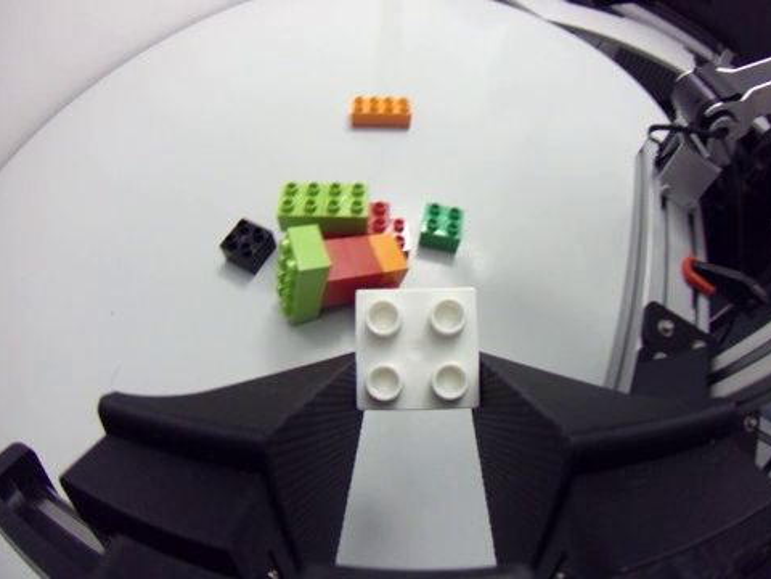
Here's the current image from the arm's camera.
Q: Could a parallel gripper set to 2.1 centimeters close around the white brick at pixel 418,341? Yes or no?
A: No
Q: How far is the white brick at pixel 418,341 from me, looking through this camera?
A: Roughly 9.2 centimeters.
